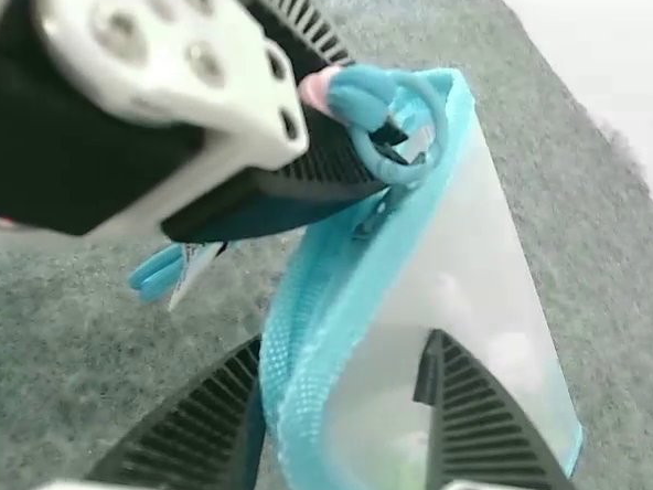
<question>Which is farther out, pixel x=543, y=210 or pixel x=598, y=156?</question>
<answer>Pixel x=598, y=156</answer>
<question>Is pixel x=89, y=443 farther from the camera than pixel x=558, y=22?</question>
<answer>Nope</answer>
<question>Need the closer of pixel x=19, y=430 and pixel x=227, y=318 to the camera.</question>
<answer>Pixel x=19, y=430</answer>
